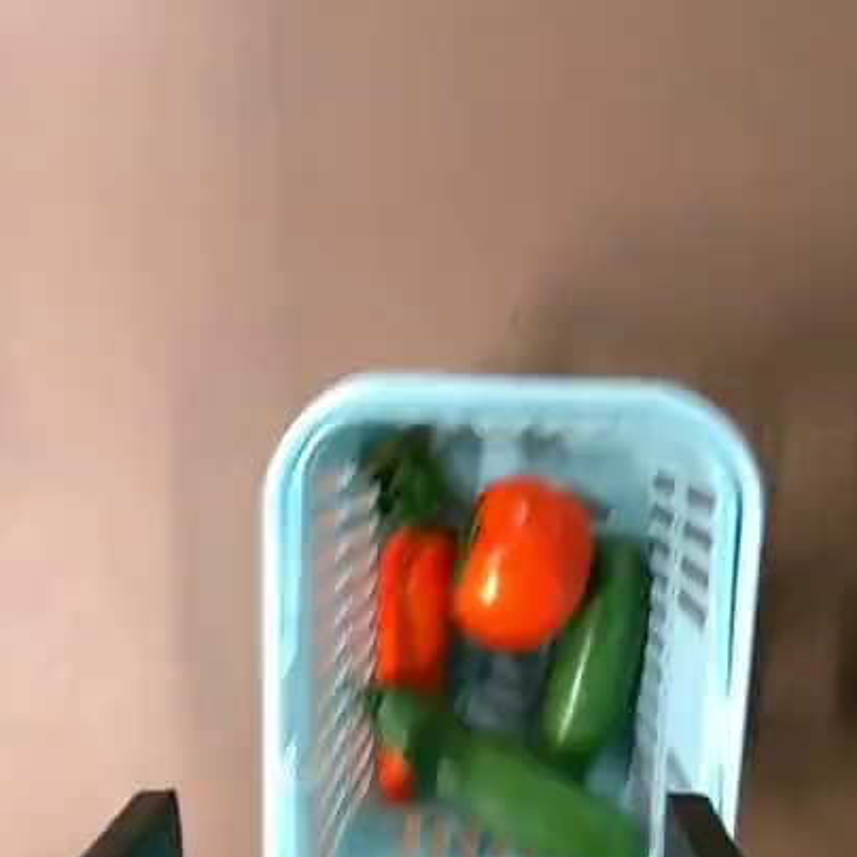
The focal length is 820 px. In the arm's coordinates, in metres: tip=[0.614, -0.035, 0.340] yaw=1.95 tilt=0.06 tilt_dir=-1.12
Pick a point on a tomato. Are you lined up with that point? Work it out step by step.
Tomato: at (527, 563)
Where the gripper would land: (490, 560)
Error right in the image: about 0.018 m
Error up in the image: about -0.001 m
Image right, in the arm's axes = (cos(yaw), sin(yaw)) = (cos(1.95), sin(1.95)) = (-0.370, 0.929)
Image up, in the arm's axes = (-sin(yaw), cos(yaw)) = (-0.929, -0.370)
Move = error right * image right + error up * image up = 0.018 * (-0.370, 0.929) + (-0.001) * (-0.929, -0.370) = (-0.006, 0.017) m
Target = tip + move = (0.614, -0.035) + (-0.006, 0.017) = (0.608, -0.018) m
Distance to move = sqrt((-0.006)^2 + 0.017^2) = 0.018 m
Lined up (within 0.02 m)? 0.018 < 0.02, so yes
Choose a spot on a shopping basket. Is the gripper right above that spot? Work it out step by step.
Shopping basket: at (295, 698)
Where the gripper would land: (490, 560)
Error right in the image: about -0.081 m
Error up in the image: about -0.049 m
Image right, in the arm's axes = (cos(yaw), sin(yaw)) = (cos(1.95), sin(1.95)) = (-0.370, 0.929)
Image up, in the arm's axes = (-sin(yaw), cos(yaw)) = (-0.929, -0.370)
Move = error right * image right + error up * image up = -0.081 * (-0.370, 0.929) + (-0.049) * (-0.929, -0.370) = (0.075, -0.057) m
Target = tip + move = (0.614, -0.035) + (0.075, -0.057) = (0.689, -0.092) m
Distance to move = sqrt(0.075^2 + (-0.057)^2) = 0.094 m
Lined up (within 0.02 m)? 0.094 >= 0.02, so no
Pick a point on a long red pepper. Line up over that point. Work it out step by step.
Long red pepper: at (410, 605)
Where the gripper would land: (490, 560)
Error right in the image: about -0.045 m
Error up in the image: about -0.032 m
Image right, in the arm's axes = (cos(yaw), sin(yaw)) = (cos(1.95), sin(1.95)) = (-0.370, 0.929)
Image up, in the arm's axes = (-sin(yaw), cos(yaw)) = (-0.929, -0.370)
Move = error right * image right + error up * image up = -0.045 * (-0.370, 0.929) + (-0.032) * (-0.929, -0.370) = (0.046, -0.030) m
Target = tip + move = (0.614, -0.035) + (0.046, -0.030) = (0.660, -0.065) m
Distance to move = sqrt(0.046^2 + (-0.030)^2) = 0.055 m
Lined up before moving (within 0.02 m)? 0.055 >= 0.02, so no
